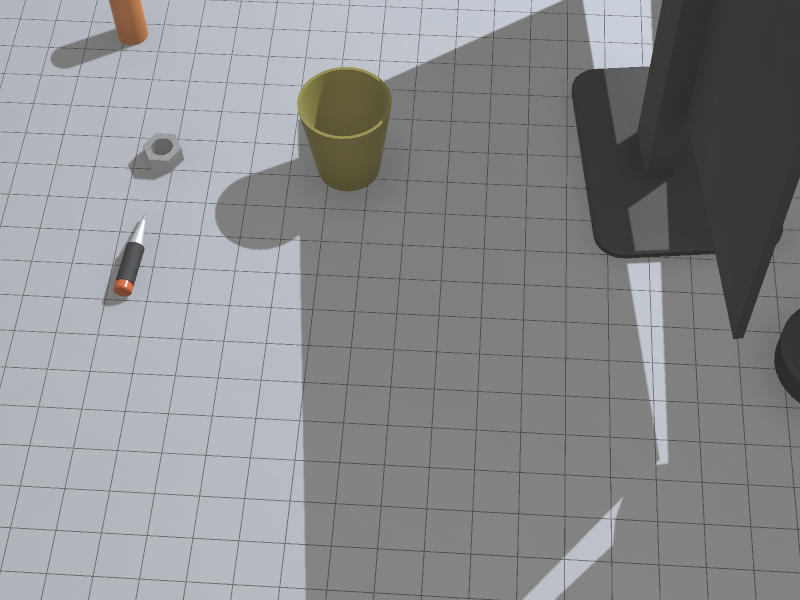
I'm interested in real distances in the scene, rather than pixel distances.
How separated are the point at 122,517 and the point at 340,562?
180 mm

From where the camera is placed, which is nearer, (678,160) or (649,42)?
(678,160)

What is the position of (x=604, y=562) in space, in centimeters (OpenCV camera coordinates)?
(16.0, 20.5, 112.9)

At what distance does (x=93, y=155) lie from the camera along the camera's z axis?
1360mm

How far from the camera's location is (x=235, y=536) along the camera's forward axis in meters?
1.15

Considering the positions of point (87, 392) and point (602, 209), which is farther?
point (602, 209)

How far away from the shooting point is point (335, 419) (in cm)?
120.2

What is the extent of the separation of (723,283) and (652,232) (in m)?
0.14

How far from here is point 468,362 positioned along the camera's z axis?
123.0 centimetres

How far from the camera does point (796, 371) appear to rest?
1.18m

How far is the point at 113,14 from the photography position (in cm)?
140.8

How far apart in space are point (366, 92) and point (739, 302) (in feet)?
1.31

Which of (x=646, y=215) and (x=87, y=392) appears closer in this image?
(x=87, y=392)

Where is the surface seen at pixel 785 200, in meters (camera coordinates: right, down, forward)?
(0.263, -0.068, 0.986)

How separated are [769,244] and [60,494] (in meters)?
0.59

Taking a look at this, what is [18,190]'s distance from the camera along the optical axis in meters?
1.34

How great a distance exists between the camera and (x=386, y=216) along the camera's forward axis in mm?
1316
